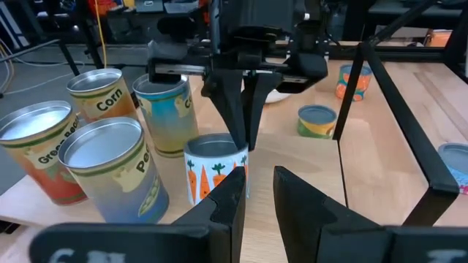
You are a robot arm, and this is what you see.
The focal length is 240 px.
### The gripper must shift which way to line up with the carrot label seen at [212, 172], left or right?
left

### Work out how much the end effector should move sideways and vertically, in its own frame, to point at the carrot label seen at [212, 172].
left by 3.0 cm / down by 4.3 cm

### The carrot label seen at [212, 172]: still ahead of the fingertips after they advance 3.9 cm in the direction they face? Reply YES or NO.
YES

